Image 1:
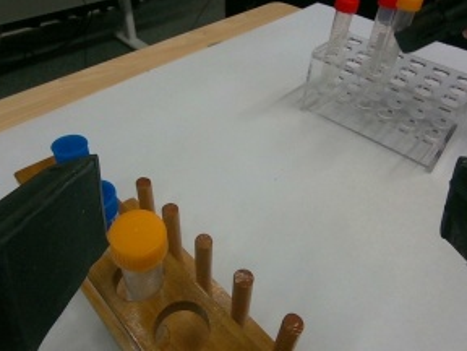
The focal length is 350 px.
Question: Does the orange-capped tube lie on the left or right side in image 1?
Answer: left

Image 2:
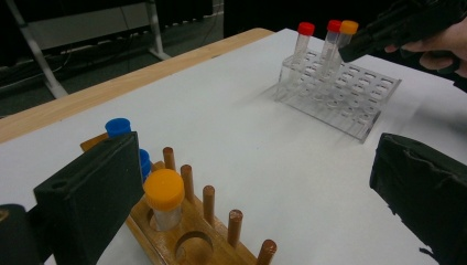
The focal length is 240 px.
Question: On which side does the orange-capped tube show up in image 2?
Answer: left

